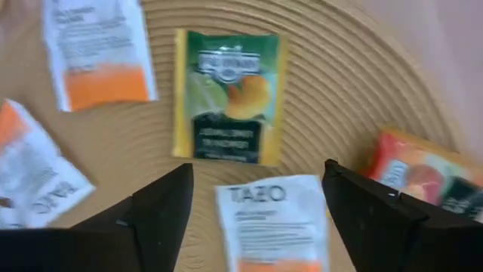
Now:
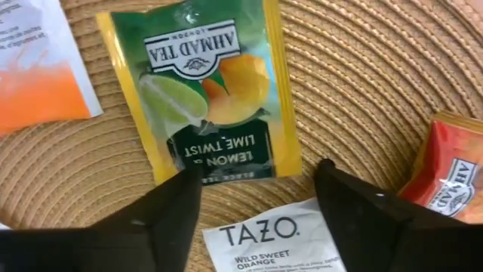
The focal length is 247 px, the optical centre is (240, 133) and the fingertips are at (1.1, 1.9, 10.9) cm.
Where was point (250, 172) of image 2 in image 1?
[243, 156]
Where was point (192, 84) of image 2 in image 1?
[221, 85]
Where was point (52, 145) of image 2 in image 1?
[118, 118]
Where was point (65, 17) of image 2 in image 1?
[146, 34]
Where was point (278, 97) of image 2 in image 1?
[273, 109]
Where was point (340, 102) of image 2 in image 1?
[314, 117]
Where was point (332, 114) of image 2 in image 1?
[307, 124]
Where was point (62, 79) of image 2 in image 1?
[135, 75]
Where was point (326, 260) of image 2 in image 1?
[303, 222]
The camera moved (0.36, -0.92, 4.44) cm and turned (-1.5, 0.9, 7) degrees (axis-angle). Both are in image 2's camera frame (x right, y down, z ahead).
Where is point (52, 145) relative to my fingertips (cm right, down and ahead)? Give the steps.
Same point in image 1: (118, 118)
Lens distortion: small
With the camera's turn undone = (118, 118) rotated by (1.5, -0.9, -7) degrees = (112, 127)
Disparity in x = 112 - 52 = 60 px
Pixels from centre = 112 - 240 = -128 px
Depth = (focal length * move right - pixels from centre * move ahead) / disparity = (247 * 0.36 - (-128) * 4.44) / 60 = (88.92 - (-568.32)) / 60 = 657.24 / 60 = 11.0 cm
Right of the camera = (x - centre x) * depth / focal length = (52 - 240) * 11.0 / 247 = -8.4 cm
Down from the camera = (y - centre y) * depth / focal length = (145 - 133) * 11.0 / 247 = 0.5 cm
From the fingertips = (right, down, depth) - fingertips = (-8.4, 0.5, 11.0) - (1.1, 1.9, 10.9) = (-9.5, -1.4, 0.1) cm
Between the fingers? no
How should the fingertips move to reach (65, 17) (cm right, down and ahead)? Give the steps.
Same point in image 1: (146, 34)
Lens distortion: small
With the camera's turn undone = (146, 34) rotated by (1.5, -0.9, -7) degrees = (129, 38)
Disparity in x = 129 - 65 = 64 px
Pixels from centre = 129 - 240 = -111 px
Depth = (focal length * move right - pixels from centre * move ahead) / disparity = (247 * 0.36 - (-111) * 4.44) / 64 = (88.92 - (-492.84)) / 64 = 581.76 / 64 = 9.1 cm
Right of the camera ~ -6.6 cm
Down from the camera ~ -4.4 cm
From the fingertips = (right, down, depth) - fingertips = (-6.6, -4.4, 9.1) - (1.1, 1.9, 10.9) = (-7.7, -6.3, -1.8) cm
Between the fingers? no
